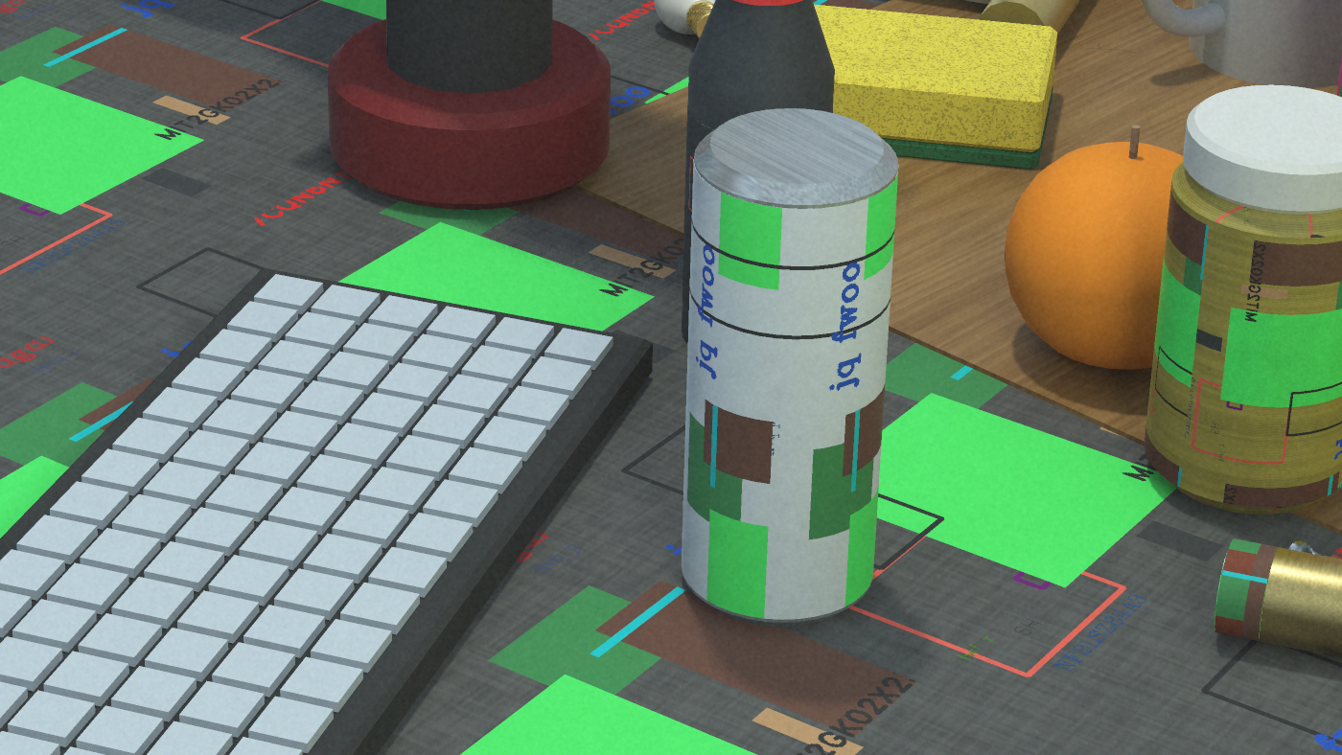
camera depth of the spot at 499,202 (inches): 45.9
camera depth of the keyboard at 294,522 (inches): 38.1
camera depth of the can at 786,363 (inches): 36.0
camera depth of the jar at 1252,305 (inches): 38.4
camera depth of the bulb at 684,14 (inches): 50.5
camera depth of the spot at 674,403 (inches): 41.9
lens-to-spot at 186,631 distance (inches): 36.2
